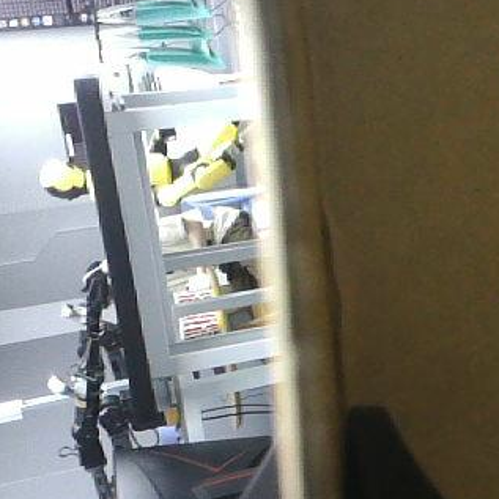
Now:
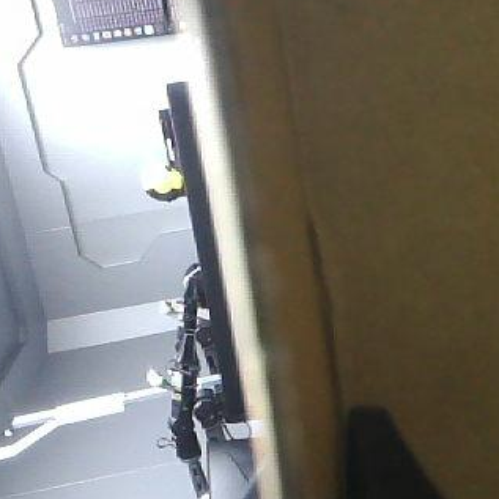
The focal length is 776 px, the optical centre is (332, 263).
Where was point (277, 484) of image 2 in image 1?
on the gripper
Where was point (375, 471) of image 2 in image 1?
on the gripper
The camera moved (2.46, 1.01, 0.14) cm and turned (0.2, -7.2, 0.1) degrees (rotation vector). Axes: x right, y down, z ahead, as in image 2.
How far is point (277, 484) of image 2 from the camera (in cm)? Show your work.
Same point in image 1: it moves with the camera, so can't triangulate
Estimated depth ≈ 9.2 cm
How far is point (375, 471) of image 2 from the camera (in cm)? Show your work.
Same point in image 1: it moves with the camera, so can't triangulate
Estimated depth ≈ 9.5 cm
